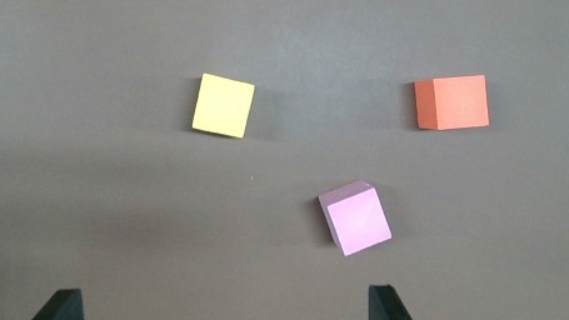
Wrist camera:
Query: Which way, and how far, should the hand shift sideways to be centered on the yellow cube at pixel (224, 99)? Tell me briefly.
Result: Just about 24 millimetres left.
Query: Which way is the pink cube at pixel (352, 206), left or right of the gripper jaws? Tell me briefly.
Result: My answer: right.
Query: Along the approach direction, how far must the gripper still advance to reach the yellow cube at pixel (224, 99)? Answer in a sentence.
Result: The yellow cube at pixel (224, 99) is 382 millimetres ahead.
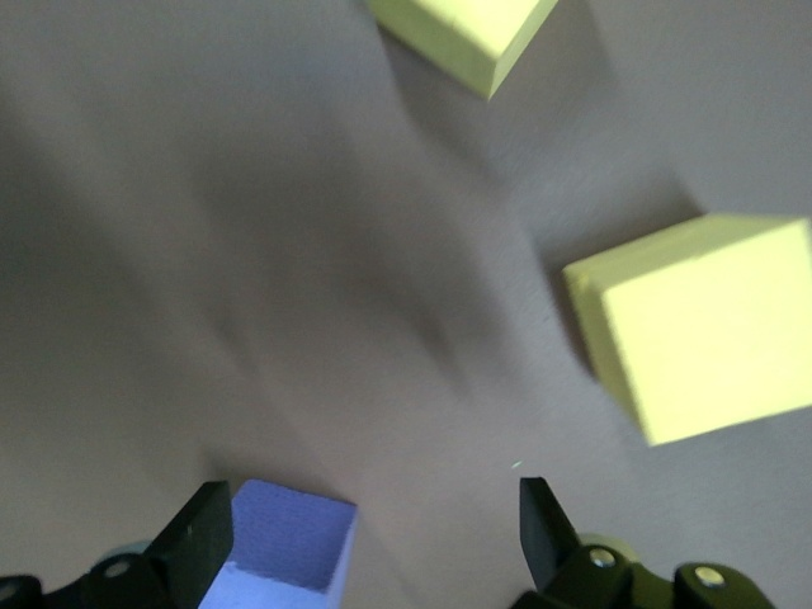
Query: Which way, and how far, should the hand shift sideways to be centered on the purple block at pixel (288, 558)? Tell me briefly.
Result: Just about 39 millimetres left.
Query: Along the approach direction, how far must the gripper still advance to reach the purple block at pixel (288, 558)? Answer in a sentence.
Result: The purple block at pixel (288, 558) is 34 millimetres ahead.
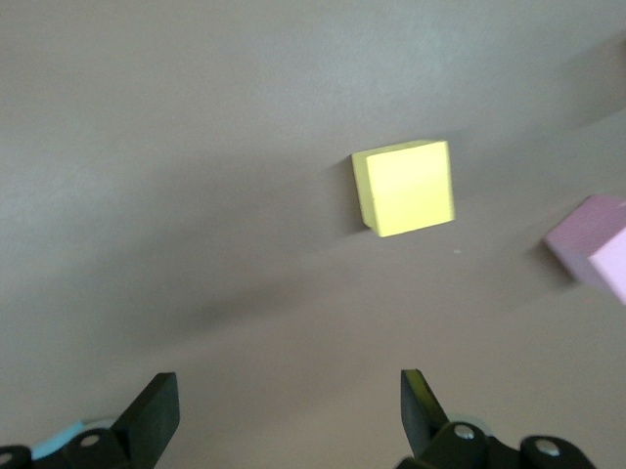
Query: Which way, and how far, should the hand shift sideways to be centered on the pink cube at pixel (588, 241)? Tell me briefly.
Result: Just about 245 millimetres right.
Query: Along the approach direction, how far must the gripper still advance to reach the yellow block at pixel (403, 180)? Answer in a sentence.
Result: The yellow block at pixel (403, 180) is 125 millimetres ahead.
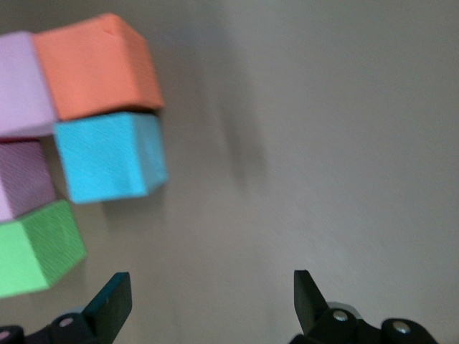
Query: Which way, and how far, should the hand shift sideways to be centered on the orange cube at pixel (96, 61)? Tell me briefly.
Result: Just about 81 millimetres left.
Query: Along the approach direction, how far must the gripper still advance to reach the cyan block at pixel (112, 155)? Answer in a sentence.
Result: The cyan block at pixel (112, 155) is 45 millimetres ahead.
